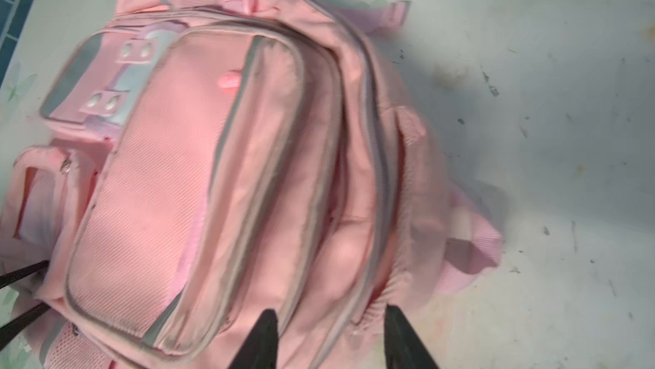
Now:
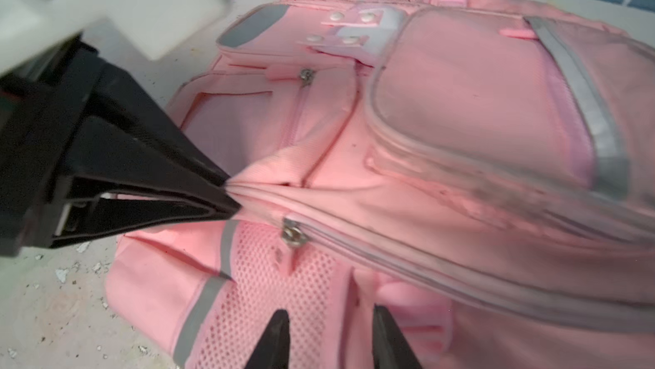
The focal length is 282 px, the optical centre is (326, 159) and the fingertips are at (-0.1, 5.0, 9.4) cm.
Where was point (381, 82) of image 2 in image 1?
[86, 231]
